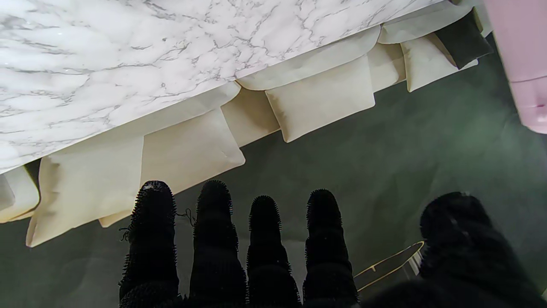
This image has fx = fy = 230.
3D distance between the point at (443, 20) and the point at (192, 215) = 91.9cm
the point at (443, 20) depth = 70.7cm
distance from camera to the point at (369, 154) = 69.8cm
